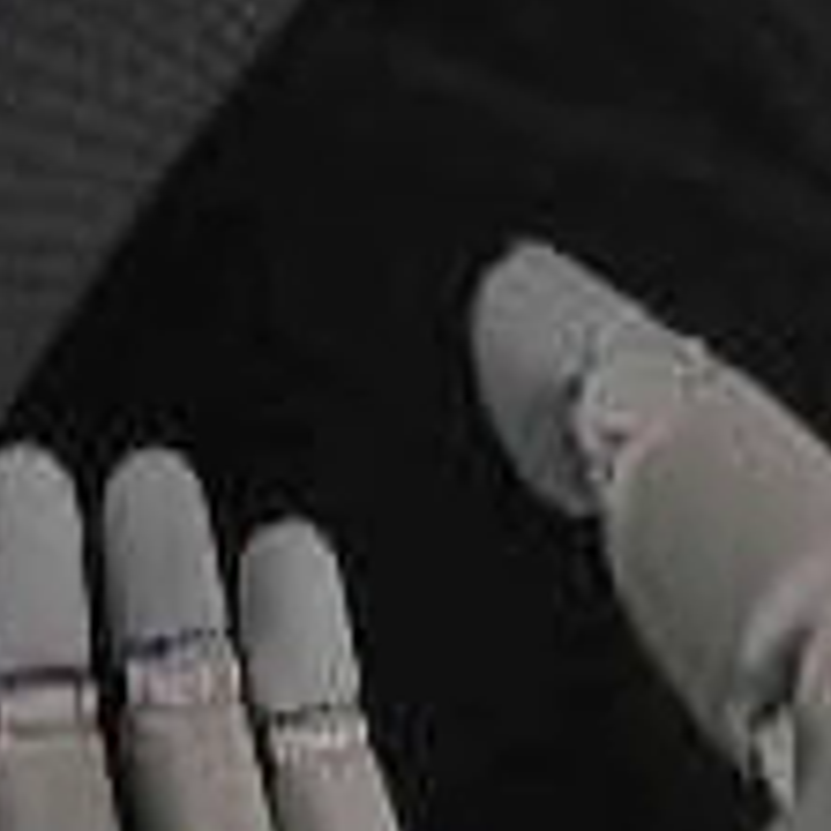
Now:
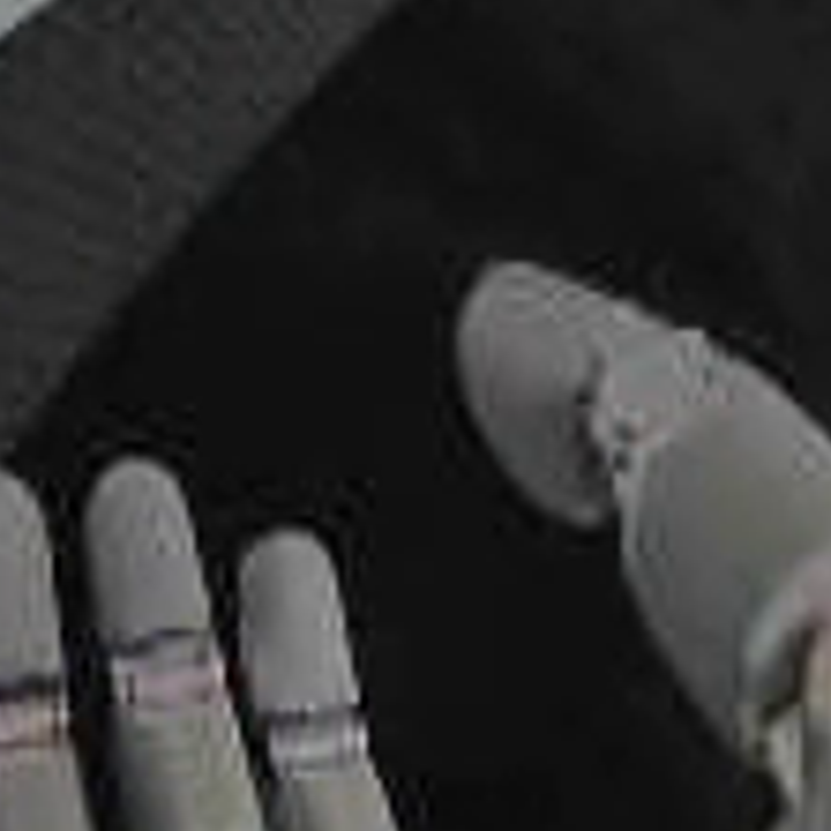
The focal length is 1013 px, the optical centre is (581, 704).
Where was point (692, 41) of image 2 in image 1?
out of view
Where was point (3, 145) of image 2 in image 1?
[53, 4]
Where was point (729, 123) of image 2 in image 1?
out of view
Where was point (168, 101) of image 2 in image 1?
out of view
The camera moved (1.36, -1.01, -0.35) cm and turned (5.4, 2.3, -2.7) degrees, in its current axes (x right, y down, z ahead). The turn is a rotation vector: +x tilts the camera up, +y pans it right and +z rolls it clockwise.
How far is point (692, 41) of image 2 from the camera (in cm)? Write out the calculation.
Same point in image 1: out of view, so can't triangulate
Depth by eye ≈ 115.9 cm
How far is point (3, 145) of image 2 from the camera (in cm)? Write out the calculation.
Same point in image 1: (53, 4)
Lens distortion: too large to triangulate
Depth by eye ≈ 20.2 cm
